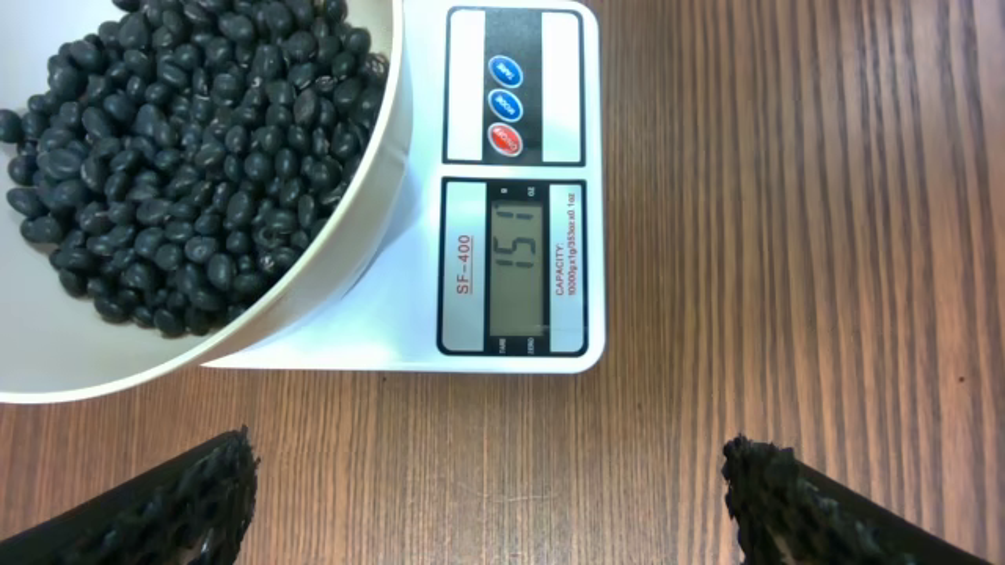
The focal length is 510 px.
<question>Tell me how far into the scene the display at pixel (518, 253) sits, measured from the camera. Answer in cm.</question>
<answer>19.3 cm</answer>
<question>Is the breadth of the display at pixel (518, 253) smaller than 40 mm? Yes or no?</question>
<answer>yes</answer>
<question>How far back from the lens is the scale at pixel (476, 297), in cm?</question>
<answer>19.0 cm</answer>
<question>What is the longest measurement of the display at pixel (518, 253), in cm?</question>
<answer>5.1 cm</answer>
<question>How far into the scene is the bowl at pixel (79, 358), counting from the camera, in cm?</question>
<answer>14.5 cm</answer>
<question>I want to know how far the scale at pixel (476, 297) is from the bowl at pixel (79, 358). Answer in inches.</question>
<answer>4.8 in</answer>
